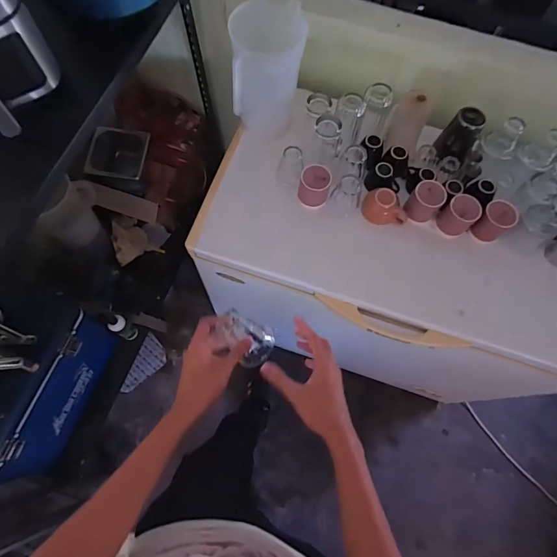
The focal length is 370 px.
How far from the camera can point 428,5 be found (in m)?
1.014

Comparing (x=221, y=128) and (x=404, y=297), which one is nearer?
(x=404, y=297)

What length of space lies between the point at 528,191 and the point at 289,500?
1.284 m

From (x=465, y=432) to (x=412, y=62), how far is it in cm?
131.2

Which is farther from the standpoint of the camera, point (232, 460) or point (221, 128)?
point (221, 128)

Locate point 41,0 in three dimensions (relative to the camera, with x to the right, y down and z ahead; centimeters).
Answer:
(-46.9, -54.8, 72.8)

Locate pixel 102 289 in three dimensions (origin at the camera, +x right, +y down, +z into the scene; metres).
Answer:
(-0.597, 0.039, 1.253)

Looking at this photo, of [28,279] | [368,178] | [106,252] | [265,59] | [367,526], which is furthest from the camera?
[106,252]

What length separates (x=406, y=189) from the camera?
89.8cm

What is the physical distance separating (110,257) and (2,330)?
0.465m

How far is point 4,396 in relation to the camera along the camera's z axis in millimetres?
822

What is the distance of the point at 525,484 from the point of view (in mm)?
1419

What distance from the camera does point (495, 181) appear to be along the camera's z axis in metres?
0.866

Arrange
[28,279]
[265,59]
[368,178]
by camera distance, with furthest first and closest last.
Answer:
[28,279], [368,178], [265,59]

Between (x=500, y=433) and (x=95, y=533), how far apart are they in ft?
5.232

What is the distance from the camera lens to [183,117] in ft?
4.293

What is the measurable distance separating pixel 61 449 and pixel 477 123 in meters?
1.360

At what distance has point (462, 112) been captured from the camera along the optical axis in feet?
2.689

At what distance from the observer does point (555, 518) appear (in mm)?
1380

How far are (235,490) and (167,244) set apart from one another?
85.1 centimetres

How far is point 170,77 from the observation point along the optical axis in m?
1.228

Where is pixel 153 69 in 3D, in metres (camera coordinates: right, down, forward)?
(-0.400, -0.669, 1.182)
